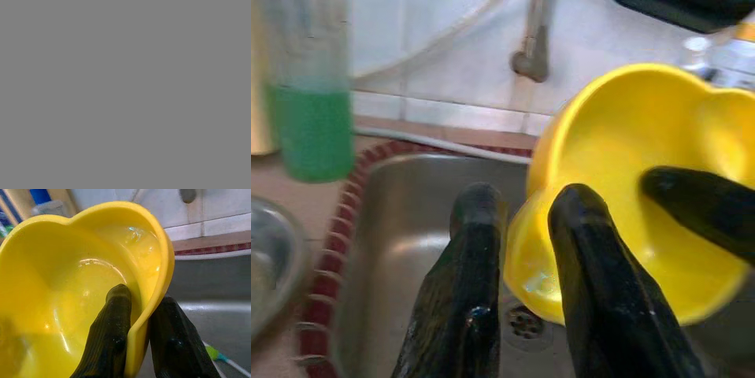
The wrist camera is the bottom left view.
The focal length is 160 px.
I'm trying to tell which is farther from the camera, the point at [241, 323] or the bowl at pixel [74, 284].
point at [241, 323]
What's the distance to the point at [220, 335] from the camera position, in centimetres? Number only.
33.0
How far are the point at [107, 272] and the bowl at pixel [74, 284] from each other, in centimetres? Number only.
3.1
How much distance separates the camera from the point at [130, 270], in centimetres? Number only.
9.7
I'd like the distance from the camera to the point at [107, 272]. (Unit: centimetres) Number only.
11.7
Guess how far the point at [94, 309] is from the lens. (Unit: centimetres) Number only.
12.1
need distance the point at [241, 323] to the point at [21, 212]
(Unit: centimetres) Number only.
49.4
